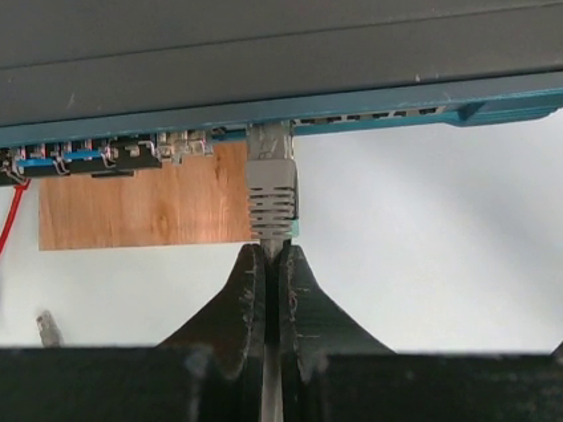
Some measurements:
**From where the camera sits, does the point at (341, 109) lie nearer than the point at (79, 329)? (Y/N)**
Y

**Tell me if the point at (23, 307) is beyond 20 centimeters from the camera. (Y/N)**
Y

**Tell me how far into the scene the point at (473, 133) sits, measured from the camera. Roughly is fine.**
roughly 43 centimeters

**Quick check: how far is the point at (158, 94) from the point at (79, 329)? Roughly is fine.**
roughly 38 centimeters

